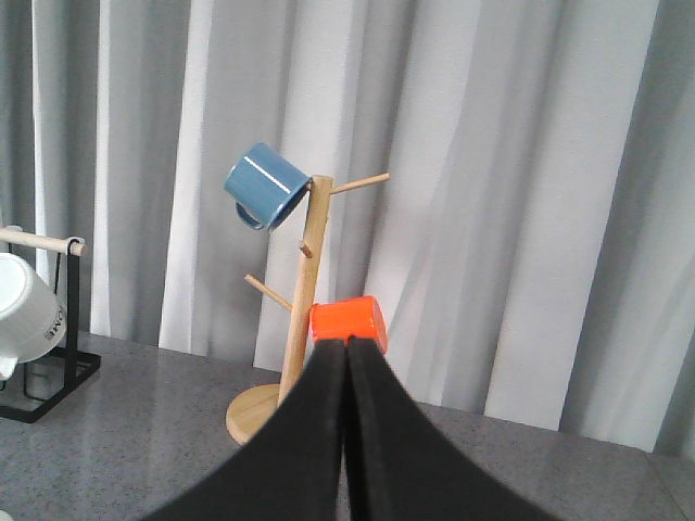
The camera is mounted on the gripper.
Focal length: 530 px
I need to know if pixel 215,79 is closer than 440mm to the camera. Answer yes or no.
no

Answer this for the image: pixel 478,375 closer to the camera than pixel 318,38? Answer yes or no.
no

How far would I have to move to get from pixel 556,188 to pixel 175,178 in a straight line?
Approximately 467mm.

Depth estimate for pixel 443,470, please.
Around 66mm.

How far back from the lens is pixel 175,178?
Roughly 691mm from the viewpoint.

